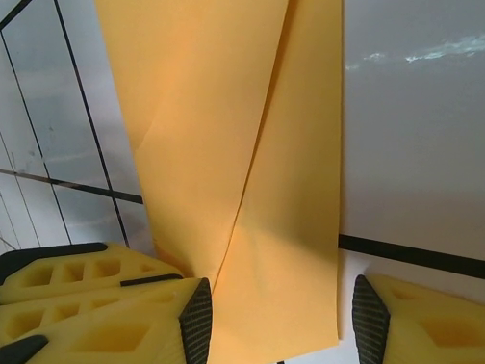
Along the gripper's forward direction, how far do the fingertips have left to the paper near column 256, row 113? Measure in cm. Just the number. 2.4
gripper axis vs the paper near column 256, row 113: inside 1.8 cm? No.
